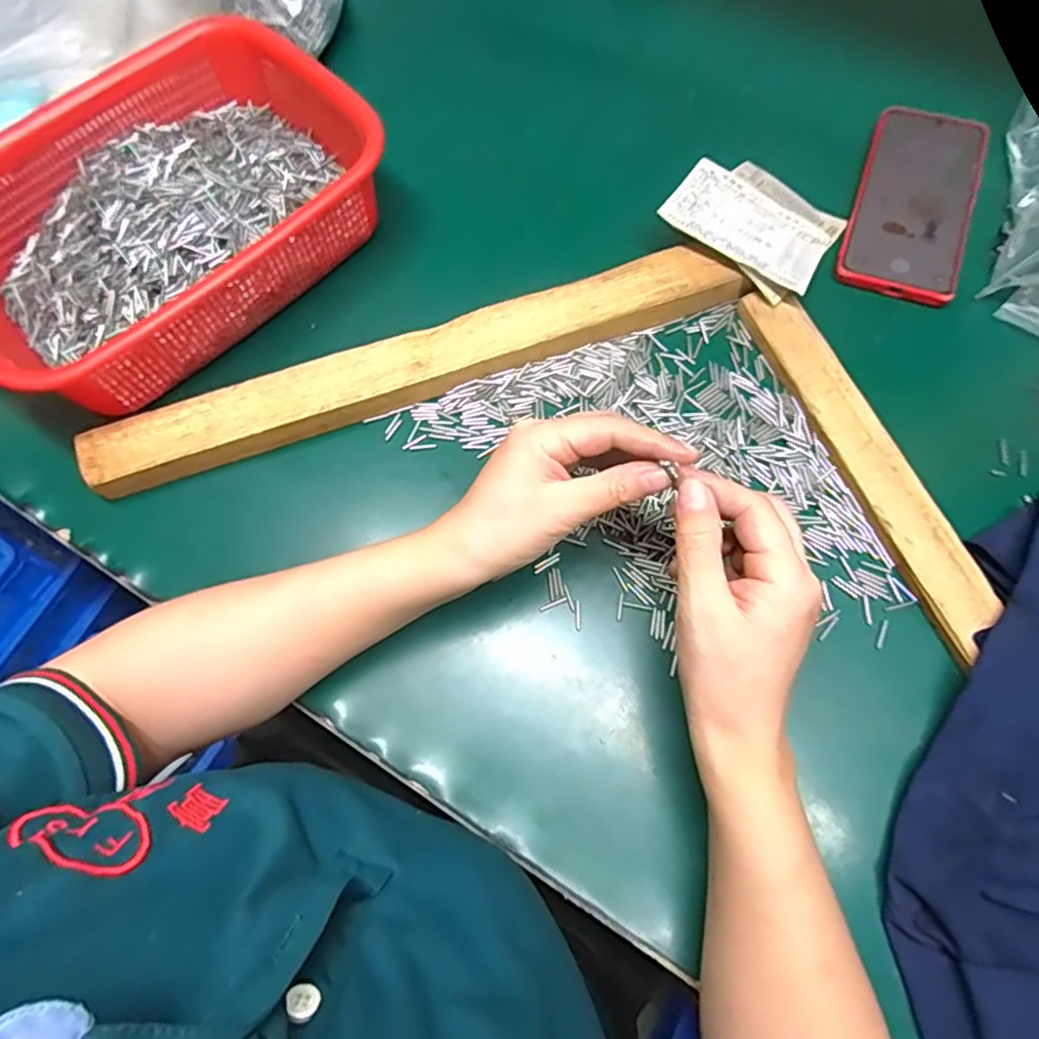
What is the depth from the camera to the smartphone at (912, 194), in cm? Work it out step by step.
Opposite edges: (936, 113), (894, 298)
True size parallel to the image plane ≈ 13.7 cm
Size in pixels = sqrt((936 - 894)^2 + (298 - 113)^2) = 190 px
Focal length ≈ 620 px
Depth = focal length * true size / size in pixels = 620 * 13.7 / 190 = 44.7 cm
